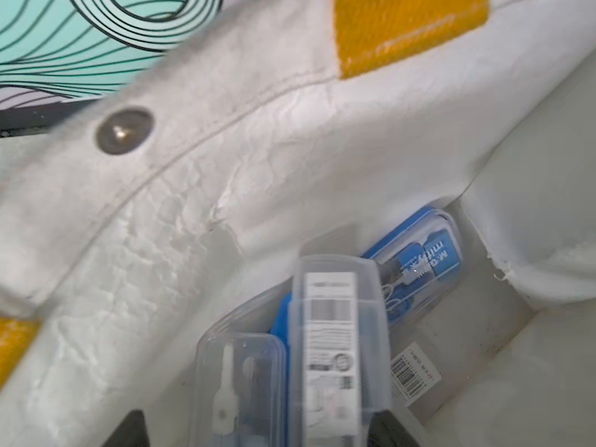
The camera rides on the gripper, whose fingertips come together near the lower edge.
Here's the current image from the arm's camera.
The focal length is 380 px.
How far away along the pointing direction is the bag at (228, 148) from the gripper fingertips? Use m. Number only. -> 0.032
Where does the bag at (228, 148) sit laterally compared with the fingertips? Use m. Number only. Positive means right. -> -0.006
